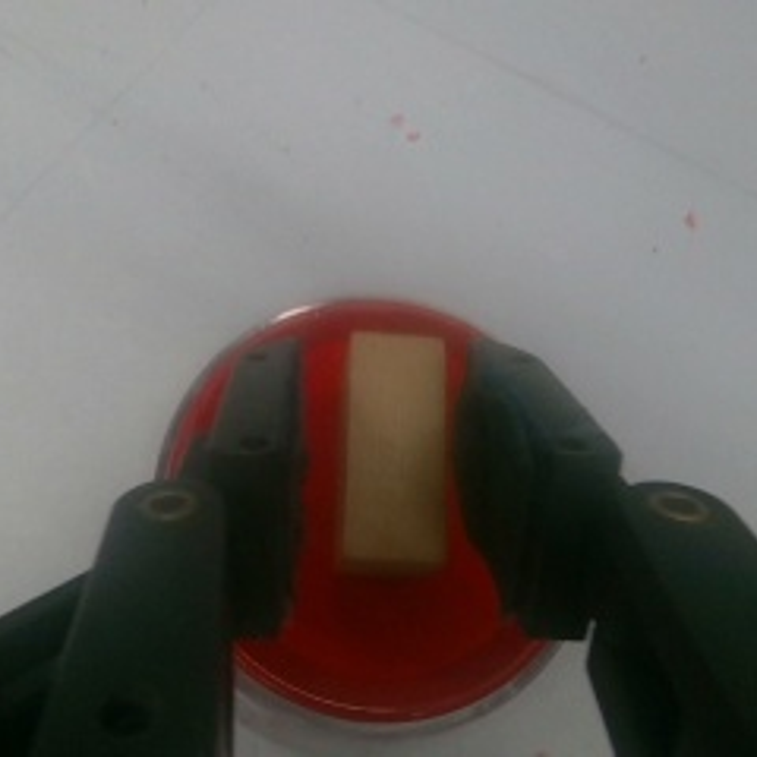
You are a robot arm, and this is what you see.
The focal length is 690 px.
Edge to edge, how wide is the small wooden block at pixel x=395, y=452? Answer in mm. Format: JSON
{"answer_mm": 14}

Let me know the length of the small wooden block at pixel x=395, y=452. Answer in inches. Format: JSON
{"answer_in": 1.3}

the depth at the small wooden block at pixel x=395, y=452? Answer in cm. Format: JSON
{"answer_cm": 9.3}

